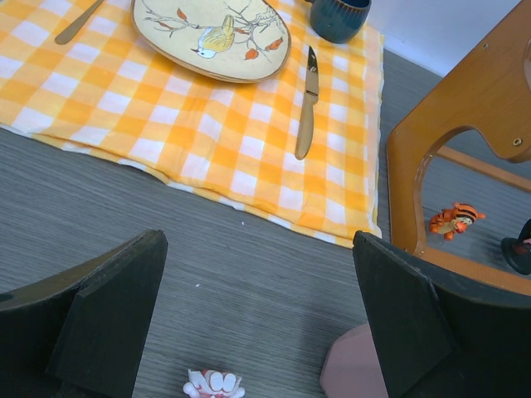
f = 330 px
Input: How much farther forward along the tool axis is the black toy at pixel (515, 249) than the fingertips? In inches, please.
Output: 4.5 in.
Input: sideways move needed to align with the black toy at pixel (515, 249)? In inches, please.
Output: 11.7 in to the right.
